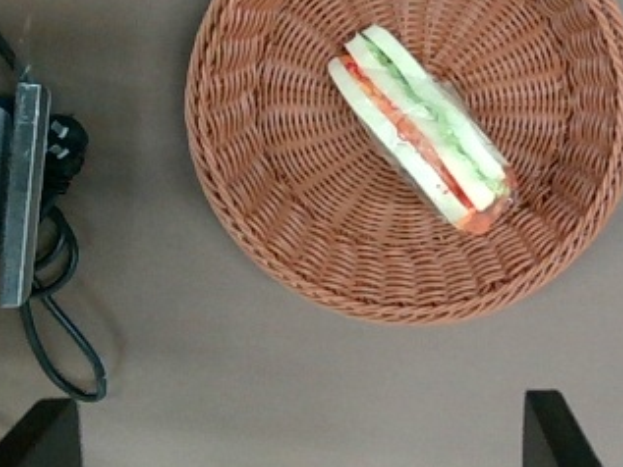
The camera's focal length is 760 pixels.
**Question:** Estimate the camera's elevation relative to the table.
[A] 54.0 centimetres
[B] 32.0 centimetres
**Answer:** A

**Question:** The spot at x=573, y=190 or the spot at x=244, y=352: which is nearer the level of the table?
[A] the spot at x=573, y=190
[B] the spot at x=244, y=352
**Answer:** B

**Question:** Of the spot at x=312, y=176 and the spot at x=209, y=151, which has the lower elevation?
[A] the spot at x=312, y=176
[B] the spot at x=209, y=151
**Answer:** A

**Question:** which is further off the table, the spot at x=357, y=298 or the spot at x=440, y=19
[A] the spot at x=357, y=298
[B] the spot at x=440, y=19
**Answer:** A

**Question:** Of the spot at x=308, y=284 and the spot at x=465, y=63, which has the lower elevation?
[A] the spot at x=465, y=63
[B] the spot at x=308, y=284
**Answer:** A

